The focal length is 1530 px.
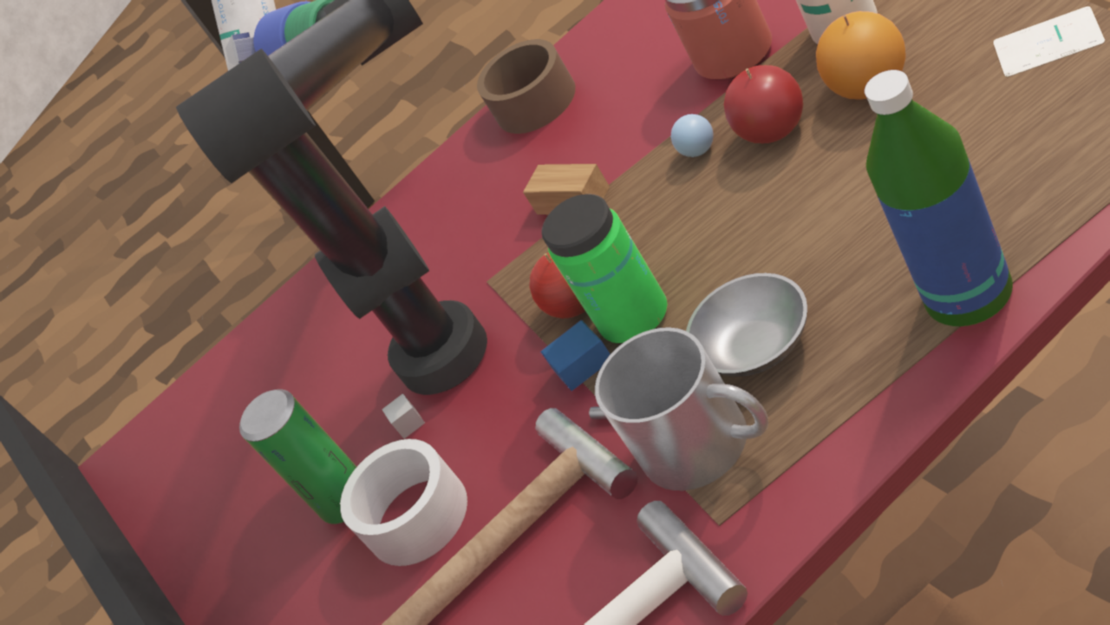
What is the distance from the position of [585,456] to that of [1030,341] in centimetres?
35.5

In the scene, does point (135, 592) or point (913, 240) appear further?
point (135, 592)

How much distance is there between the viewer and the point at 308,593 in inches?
51.25

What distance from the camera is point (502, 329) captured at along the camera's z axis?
4.640 ft

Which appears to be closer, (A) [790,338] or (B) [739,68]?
(A) [790,338]

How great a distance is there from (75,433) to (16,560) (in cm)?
26.2

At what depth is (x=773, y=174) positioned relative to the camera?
1.386 metres

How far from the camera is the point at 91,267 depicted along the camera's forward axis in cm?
307.7

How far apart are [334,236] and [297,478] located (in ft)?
0.695

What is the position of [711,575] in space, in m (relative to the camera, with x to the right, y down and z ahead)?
(0.112, 0.188, 1.096)

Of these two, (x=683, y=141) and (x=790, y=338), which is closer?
(x=790, y=338)

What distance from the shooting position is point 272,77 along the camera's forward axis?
1.085m

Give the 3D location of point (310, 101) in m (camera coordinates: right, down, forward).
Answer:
(-0.193, -0.165, 1.201)

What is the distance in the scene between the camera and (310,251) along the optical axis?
277.3 cm

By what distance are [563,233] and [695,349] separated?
0.518 ft

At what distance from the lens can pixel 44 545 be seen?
2552 mm

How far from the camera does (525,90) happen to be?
1.567 metres
